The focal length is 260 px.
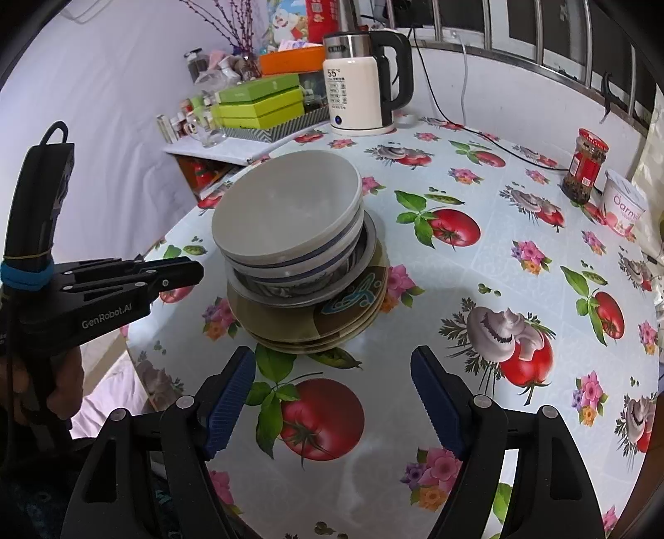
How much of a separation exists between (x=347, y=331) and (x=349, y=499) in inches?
5.21

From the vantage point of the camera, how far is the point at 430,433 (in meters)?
0.156

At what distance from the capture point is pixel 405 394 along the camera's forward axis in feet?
0.585

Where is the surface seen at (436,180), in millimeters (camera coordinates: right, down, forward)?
(157, -152, 338)

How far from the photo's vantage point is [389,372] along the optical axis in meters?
0.191

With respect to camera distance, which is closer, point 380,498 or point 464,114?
point 380,498

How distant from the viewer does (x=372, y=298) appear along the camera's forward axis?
7.71 inches

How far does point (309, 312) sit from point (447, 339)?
119 millimetres

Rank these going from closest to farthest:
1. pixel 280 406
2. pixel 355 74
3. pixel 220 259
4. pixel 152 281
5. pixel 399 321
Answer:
pixel 152 281 → pixel 280 406 → pixel 399 321 → pixel 220 259 → pixel 355 74

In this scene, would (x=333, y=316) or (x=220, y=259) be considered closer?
(x=333, y=316)

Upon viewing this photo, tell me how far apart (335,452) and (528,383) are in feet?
0.559

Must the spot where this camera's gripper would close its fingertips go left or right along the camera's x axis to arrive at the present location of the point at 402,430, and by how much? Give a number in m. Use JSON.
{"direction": "right", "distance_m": 0.052}

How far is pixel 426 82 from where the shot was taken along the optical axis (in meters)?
0.527

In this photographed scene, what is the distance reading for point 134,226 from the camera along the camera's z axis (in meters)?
0.891

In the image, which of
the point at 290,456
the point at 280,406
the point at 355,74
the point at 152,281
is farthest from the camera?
the point at 355,74

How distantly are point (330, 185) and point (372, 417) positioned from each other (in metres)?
0.175

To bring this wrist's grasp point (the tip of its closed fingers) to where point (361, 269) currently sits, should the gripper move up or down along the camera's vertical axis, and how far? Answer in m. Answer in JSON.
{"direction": "up", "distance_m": 0.045}

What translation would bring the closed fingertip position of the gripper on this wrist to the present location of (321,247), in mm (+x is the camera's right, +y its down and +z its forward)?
(-7, -56, 16)

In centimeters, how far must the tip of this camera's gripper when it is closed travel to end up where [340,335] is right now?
6.2

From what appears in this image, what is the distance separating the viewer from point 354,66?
35.1 cm

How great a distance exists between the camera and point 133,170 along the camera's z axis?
30.41 inches

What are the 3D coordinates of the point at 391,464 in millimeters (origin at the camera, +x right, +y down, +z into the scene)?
(44, 132, 146)

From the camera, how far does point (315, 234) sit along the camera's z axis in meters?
0.138

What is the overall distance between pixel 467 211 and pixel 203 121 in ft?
2.728

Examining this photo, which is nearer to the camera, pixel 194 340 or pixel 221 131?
pixel 194 340

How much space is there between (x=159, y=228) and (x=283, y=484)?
1.224 metres

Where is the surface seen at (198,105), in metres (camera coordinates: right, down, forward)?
(-0.507, -0.672, 0.704)
